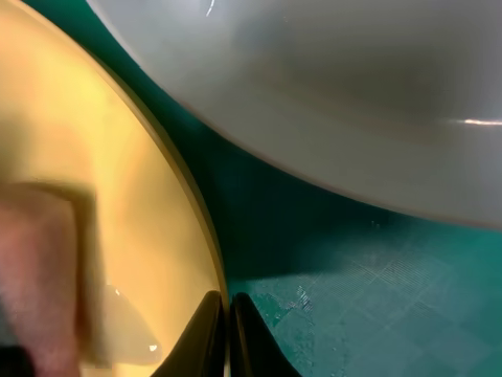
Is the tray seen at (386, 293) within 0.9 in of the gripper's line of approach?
no

